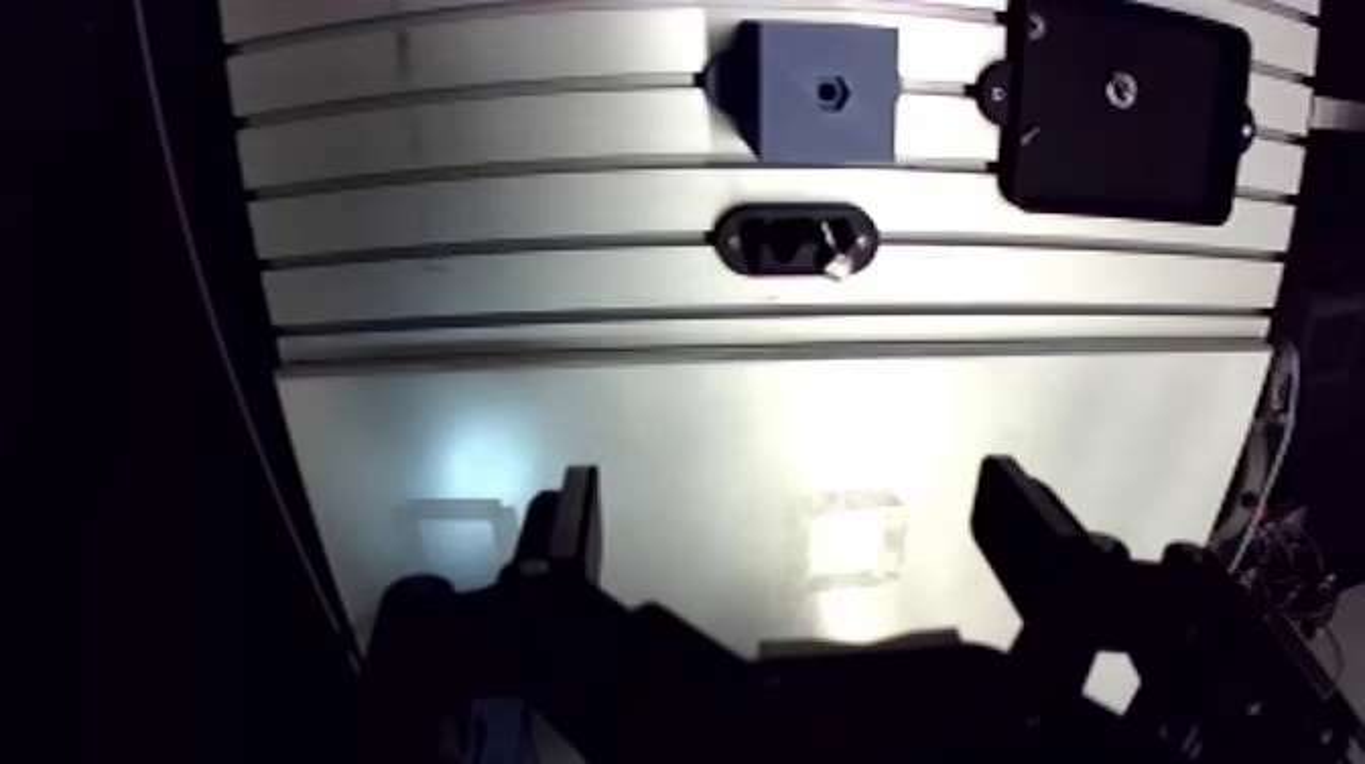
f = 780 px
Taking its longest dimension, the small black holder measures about 11 centimeters.
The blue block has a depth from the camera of 38 centimeters.
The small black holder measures 4 centimeters across.
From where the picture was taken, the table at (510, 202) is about 47 centimeters away.
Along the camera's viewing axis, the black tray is 45 centimeters out.
